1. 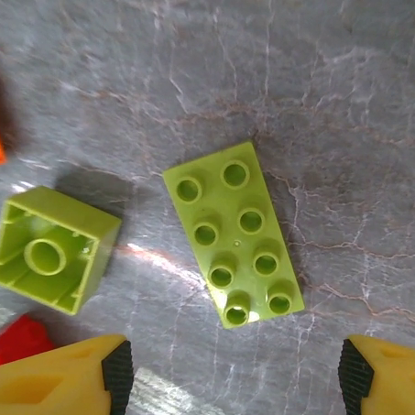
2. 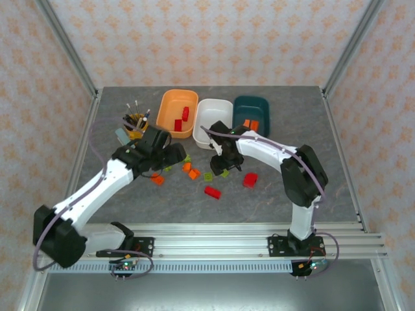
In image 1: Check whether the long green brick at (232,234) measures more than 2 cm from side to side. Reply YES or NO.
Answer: YES.
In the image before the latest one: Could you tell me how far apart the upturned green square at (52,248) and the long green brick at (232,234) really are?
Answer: 6.2 cm.
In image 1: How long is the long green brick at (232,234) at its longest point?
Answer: 6.3 cm.
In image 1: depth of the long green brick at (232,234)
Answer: 12.3 cm.
